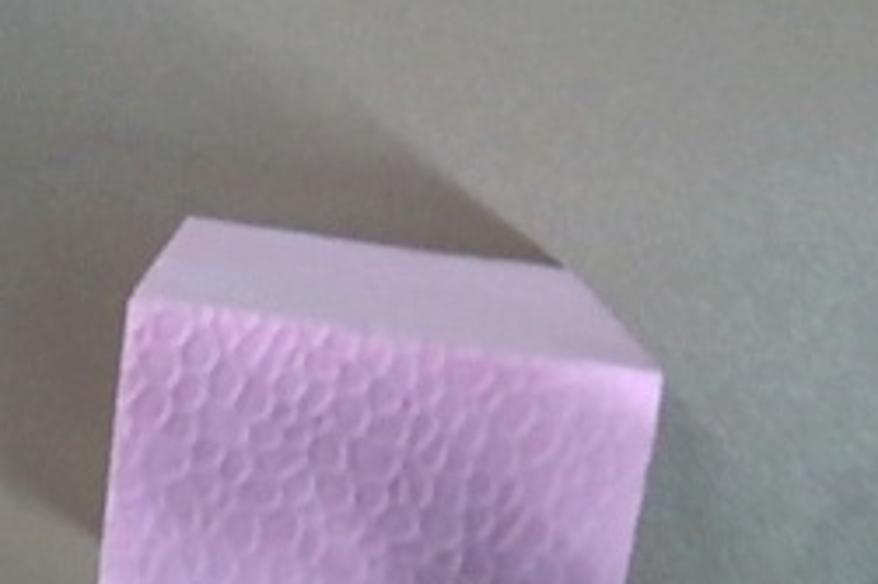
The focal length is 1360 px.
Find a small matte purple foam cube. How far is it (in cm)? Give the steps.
Location: (383, 445)
Opposite edges: (108, 501), (625, 565)
Span in the image = sqrt((625 - 108)**2 + (565 - 501)**2) = 521 px
Physical span ~ 6.0 cm
Depth = focal length * physical span / span in the image = 1360 * 6.0 / 521 = 15.7 cm
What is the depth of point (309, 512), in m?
0.154
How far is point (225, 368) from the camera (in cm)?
15.2
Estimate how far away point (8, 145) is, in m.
0.207
